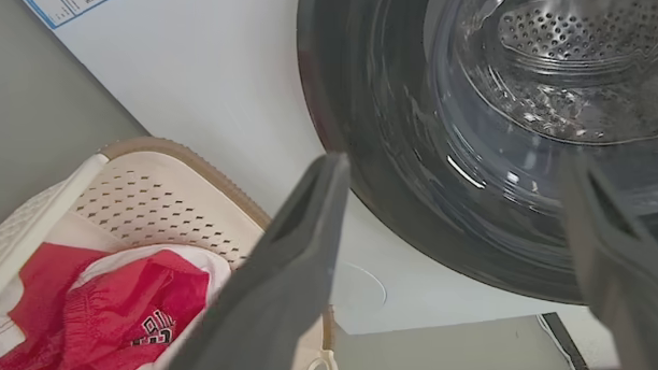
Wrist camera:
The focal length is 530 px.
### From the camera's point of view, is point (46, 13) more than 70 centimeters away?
No.

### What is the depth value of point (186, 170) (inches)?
19.2 inches.

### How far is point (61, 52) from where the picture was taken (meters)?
0.557 meters.

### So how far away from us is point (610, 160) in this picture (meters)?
0.457 meters.

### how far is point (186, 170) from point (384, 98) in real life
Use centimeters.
17.8 centimeters.

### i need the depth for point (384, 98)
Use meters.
0.443 meters.

